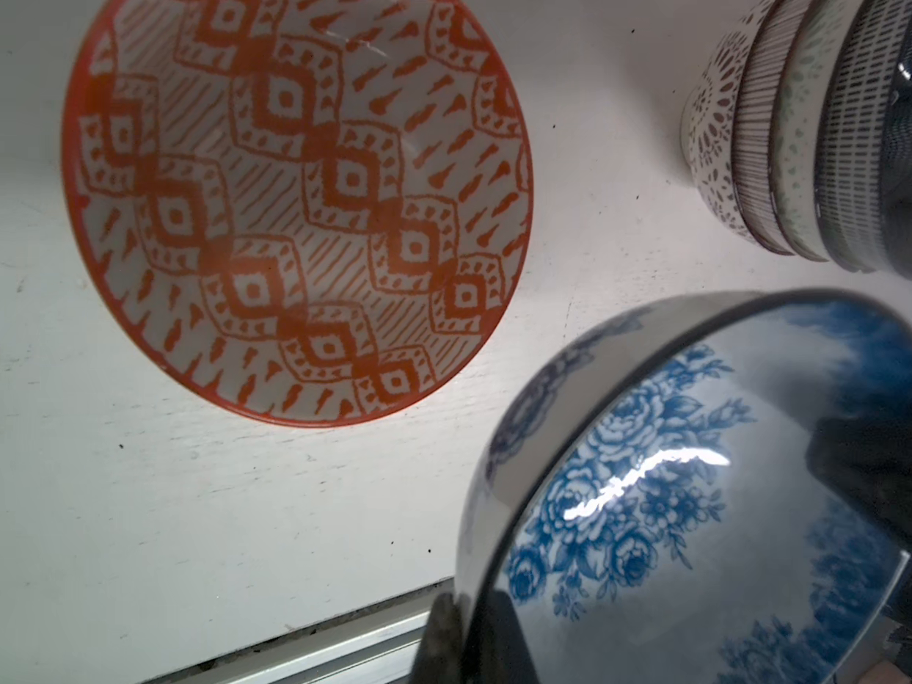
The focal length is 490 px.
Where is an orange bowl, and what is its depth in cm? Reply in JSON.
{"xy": [301, 166], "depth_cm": 16.8}
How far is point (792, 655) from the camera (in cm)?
13.4
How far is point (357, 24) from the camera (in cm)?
14.5
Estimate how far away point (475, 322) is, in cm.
16.3
